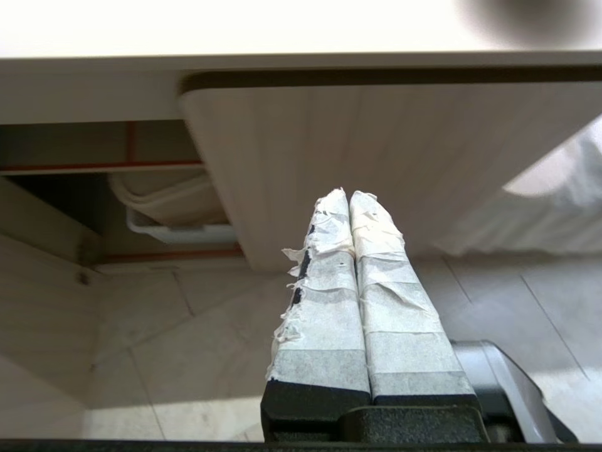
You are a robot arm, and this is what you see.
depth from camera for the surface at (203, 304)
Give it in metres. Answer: approx. 1.140 m
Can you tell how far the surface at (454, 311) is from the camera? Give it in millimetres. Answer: approx. 1151 mm
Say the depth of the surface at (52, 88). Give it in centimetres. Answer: approx. 32.4 cm
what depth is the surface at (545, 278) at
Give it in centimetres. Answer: approx. 118.9 cm
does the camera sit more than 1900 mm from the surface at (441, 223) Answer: no
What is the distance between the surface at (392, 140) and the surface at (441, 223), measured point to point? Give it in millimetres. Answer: approx. 385 mm
